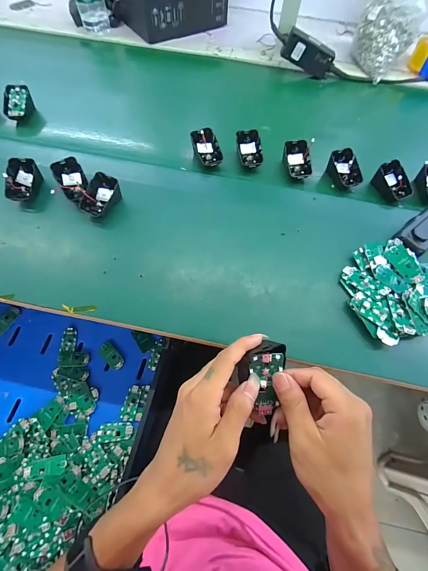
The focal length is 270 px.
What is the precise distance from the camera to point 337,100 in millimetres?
713

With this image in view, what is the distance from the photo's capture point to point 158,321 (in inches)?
15.62

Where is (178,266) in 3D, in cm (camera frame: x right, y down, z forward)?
(-5.5, -3.0, 42.8)

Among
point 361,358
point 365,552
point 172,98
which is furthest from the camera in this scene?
point 172,98

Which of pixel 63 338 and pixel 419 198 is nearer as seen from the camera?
pixel 419 198

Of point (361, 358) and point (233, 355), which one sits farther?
point (361, 358)

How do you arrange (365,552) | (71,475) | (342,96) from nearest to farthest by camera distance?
(365,552)
(71,475)
(342,96)

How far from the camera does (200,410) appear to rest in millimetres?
221

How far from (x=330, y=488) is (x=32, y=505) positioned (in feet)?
1.593

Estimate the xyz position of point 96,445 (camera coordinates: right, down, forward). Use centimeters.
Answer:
(-21.3, 29.0, 49.4)

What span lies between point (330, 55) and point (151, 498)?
858 mm

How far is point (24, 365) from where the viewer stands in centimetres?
58.0

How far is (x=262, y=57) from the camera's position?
0.678 m

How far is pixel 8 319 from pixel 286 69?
887mm

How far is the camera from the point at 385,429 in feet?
3.315

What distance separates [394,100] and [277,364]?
2.825 feet

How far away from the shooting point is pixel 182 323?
15.89 inches

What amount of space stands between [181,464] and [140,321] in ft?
0.701

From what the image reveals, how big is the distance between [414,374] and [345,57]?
802 mm

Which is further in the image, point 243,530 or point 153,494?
point 243,530

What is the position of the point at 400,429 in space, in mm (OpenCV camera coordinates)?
(671, 518, 984)

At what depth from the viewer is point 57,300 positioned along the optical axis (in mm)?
392

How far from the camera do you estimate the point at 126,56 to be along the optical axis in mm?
763
